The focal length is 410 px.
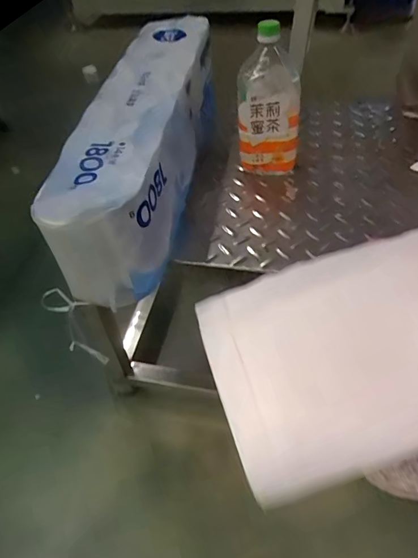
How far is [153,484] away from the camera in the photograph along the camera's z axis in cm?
77.3

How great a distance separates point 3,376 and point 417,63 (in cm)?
114.9

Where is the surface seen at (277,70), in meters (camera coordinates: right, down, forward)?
(0.102, -0.311, 0.615)

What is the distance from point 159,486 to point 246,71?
0.73m

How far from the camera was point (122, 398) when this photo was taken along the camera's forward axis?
942mm

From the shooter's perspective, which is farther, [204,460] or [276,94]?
[204,460]

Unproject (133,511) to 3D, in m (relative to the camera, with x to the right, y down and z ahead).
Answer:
(-0.139, 0.429, 0.759)

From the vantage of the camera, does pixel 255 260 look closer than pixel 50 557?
Yes

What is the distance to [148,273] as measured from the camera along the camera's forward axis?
0.54 meters

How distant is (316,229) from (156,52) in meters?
0.46

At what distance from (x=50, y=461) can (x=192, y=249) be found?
48.7 cm

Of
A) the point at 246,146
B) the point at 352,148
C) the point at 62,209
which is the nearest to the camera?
the point at 62,209

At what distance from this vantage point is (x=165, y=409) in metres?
0.89

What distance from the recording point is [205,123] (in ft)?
2.68

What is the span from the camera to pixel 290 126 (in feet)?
2.10

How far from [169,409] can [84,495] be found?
8.84 inches

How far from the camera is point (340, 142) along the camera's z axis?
0.78 m

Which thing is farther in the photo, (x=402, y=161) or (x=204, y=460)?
(x=204, y=460)

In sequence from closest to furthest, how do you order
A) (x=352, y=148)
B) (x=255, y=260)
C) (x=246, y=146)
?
(x=255, y=260) → (x=246, y=146) → (x=352, y=148)

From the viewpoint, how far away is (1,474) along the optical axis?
74.3cm

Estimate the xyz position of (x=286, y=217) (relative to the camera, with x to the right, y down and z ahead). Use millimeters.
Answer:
(116, -92, 614)

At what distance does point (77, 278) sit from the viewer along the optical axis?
1.662 feet

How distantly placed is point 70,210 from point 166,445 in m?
0.55
